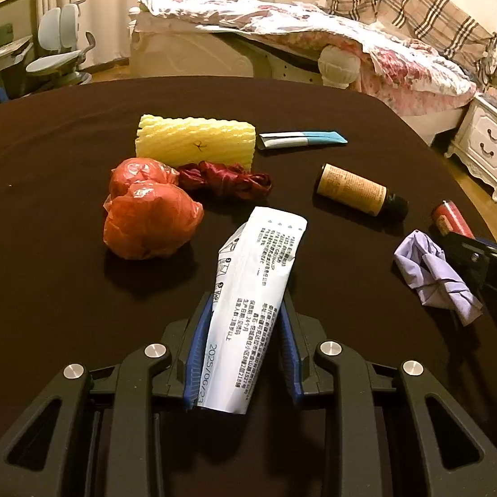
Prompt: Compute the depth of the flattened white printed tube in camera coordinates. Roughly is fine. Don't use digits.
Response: Ten centimetres.

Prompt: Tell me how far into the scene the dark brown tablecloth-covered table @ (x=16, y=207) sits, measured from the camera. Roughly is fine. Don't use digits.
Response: Sixteen centimetres.

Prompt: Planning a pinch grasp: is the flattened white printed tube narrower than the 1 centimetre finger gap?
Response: No.

